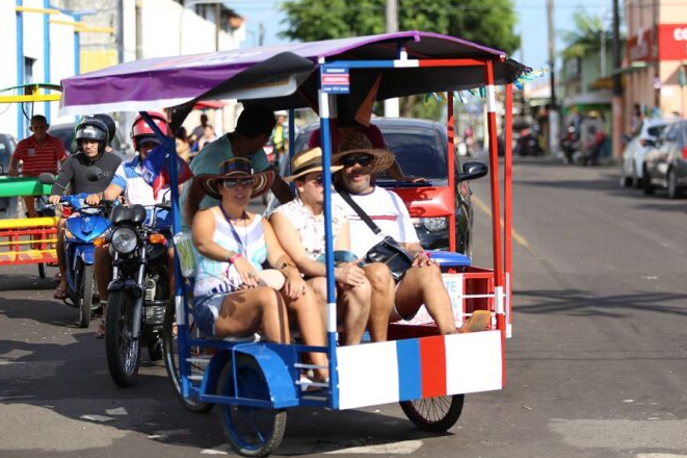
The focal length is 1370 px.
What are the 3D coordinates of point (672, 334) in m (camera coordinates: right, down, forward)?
(2.70, 0.86, 11.20)

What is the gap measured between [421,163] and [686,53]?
39.5 meters

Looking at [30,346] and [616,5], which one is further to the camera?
[616,5]

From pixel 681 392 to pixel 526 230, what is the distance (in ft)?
42.0

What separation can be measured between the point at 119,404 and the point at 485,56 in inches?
123

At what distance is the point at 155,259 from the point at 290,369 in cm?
301

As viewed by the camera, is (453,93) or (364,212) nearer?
(364,212)

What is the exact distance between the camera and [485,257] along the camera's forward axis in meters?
17.3

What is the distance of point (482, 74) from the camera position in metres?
8.51

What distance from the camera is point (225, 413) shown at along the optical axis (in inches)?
286

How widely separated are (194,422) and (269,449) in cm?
115

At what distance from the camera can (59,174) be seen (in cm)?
1290

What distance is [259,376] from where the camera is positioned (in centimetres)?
704

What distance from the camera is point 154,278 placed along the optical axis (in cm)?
974

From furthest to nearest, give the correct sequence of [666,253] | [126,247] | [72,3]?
1. [72,3]
2. [666,253]
3. [126,247]

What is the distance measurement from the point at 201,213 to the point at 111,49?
39625mm

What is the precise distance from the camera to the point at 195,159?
26.9 ft

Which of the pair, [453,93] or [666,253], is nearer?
[453,93]

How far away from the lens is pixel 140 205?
389 inches

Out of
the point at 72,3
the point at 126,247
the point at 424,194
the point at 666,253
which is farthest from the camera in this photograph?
the point at 72,3

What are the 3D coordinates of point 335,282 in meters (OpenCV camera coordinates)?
(-0.04, 0.28, 7.12)

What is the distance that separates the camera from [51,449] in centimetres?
723

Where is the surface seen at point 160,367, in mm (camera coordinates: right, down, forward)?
(-1338, 1014, 10005)
